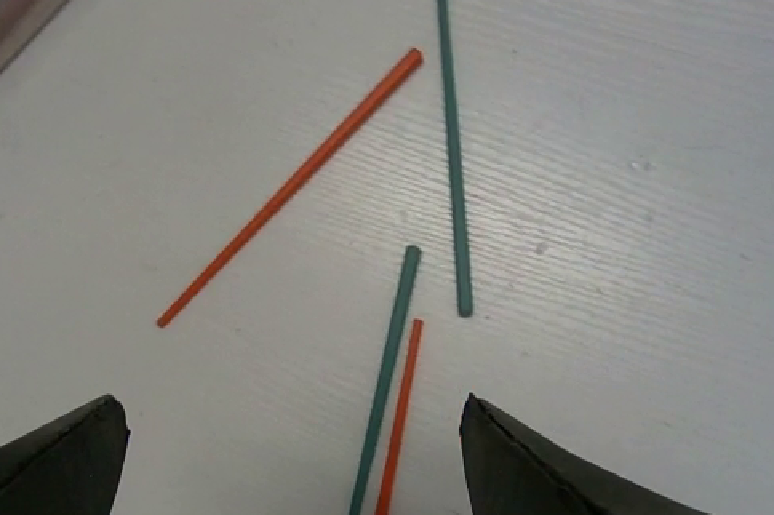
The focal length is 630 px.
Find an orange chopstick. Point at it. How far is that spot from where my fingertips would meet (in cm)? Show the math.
Where the fingertips would meet: at (292, 413), depth ~ 14.9 cm
Orange chopstick: at (411, 58), depth ~ 29.3 cm
Ahead = object depth - fingertip depth = 29.3 - 14.9 = 14.4 cm
Right of the fingertips ~ 5.0 cm
Down from the fingertips ~ -15.1 cm
Straight-line distance = sqrt(ahead**2 + right**2 + down**2) = sqrt(14.4**2 + 5.0**2 + (-15.1)**2) = 21.5 cm
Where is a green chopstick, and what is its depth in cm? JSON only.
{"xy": [411, 255], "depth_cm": 29.6}
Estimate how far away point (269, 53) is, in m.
0.318
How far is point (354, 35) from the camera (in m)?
0.307
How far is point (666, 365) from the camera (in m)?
0.270
